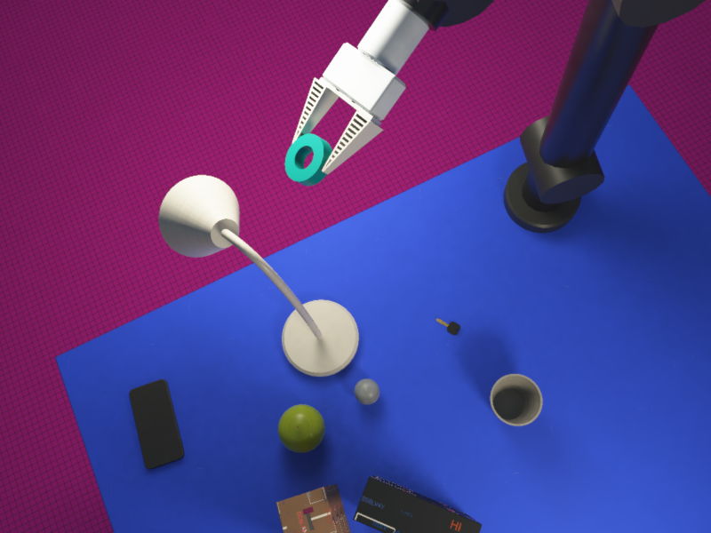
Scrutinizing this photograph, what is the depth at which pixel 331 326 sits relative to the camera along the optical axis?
1.132m

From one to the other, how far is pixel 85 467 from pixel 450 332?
113.7cm

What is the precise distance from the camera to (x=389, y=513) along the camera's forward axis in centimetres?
84.6

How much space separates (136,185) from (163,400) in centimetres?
101.6

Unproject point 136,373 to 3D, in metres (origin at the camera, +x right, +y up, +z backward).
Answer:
(-0.385, -0.188, -1.148)

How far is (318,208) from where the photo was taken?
190.0cm

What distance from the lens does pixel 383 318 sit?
1149mm

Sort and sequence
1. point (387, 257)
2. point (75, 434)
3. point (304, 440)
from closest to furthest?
point (304, 440)
point (387, 257)
point (75, 434)

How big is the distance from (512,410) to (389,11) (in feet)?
2.169

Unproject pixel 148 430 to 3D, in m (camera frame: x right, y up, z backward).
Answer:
(-0.351, -0.278, -1.110)

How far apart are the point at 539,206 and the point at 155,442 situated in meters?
0.771

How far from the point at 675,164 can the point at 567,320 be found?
1.193ft

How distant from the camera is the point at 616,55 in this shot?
70.8 centimetres

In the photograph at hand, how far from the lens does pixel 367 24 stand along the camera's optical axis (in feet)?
6.808

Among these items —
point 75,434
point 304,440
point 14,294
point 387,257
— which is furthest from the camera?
point 14,294

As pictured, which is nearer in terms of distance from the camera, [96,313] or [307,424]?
[307,424]

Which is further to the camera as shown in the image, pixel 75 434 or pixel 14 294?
pixel 14 294

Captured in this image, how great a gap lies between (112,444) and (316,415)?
0.363 metres

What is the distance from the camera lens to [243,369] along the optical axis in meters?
1.138

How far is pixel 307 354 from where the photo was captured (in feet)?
3.676

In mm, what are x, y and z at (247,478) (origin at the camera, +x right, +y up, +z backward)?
(-179, -351, -1084)

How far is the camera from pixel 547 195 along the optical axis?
1022 millimetres
